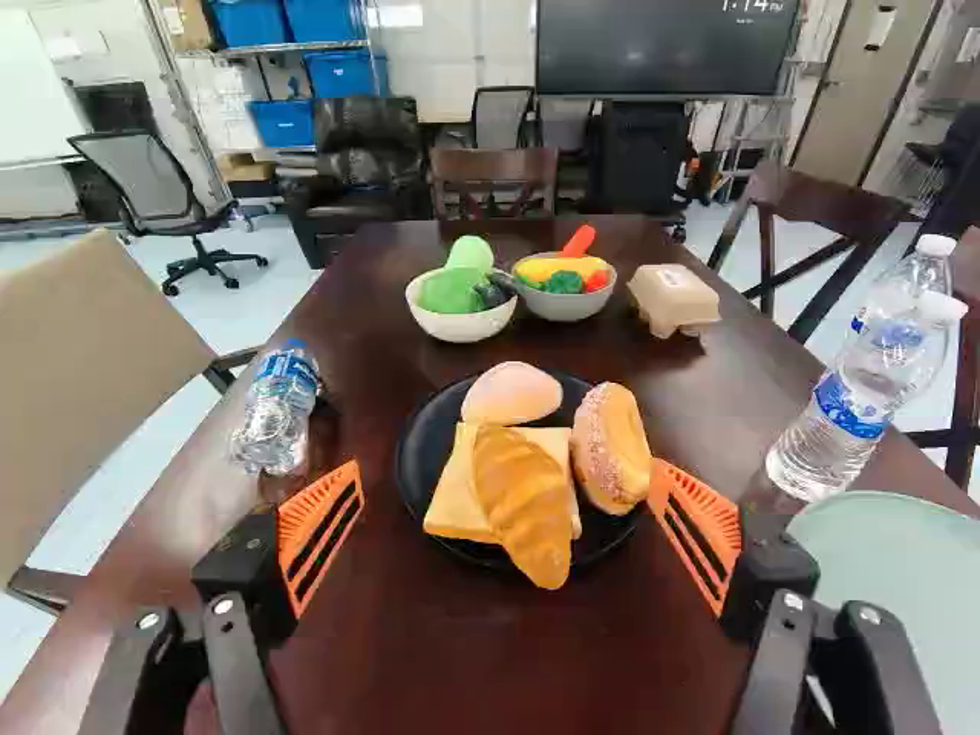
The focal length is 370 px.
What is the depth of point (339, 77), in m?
2.400
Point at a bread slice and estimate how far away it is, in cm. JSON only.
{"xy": [454, 516], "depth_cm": 28.2}
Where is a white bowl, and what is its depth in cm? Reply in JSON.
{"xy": [450, 328], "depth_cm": 49.5}
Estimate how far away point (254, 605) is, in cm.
10.7
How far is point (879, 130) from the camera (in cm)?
350.7
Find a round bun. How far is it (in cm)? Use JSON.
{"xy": [610, 450], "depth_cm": 30.8}
